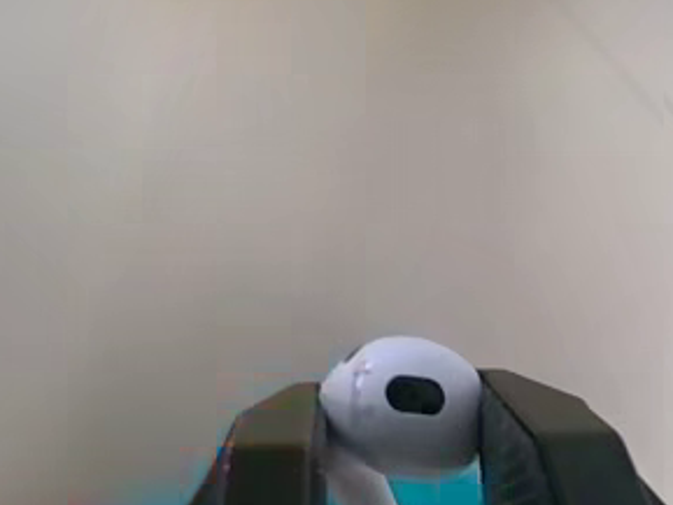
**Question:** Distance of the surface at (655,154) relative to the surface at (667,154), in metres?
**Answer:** 0.003 m

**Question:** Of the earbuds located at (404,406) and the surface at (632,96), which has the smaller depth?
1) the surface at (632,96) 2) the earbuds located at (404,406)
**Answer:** 2

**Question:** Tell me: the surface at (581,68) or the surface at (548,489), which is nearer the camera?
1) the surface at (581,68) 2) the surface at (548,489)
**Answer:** 2

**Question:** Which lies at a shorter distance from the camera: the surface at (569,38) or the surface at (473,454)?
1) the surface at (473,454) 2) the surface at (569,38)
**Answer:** 1

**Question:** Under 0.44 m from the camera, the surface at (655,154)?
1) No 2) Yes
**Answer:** 2

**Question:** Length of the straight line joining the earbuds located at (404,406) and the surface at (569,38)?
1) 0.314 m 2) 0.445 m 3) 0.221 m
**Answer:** 3

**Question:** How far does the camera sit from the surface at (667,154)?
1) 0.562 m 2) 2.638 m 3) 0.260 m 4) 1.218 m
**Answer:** 3

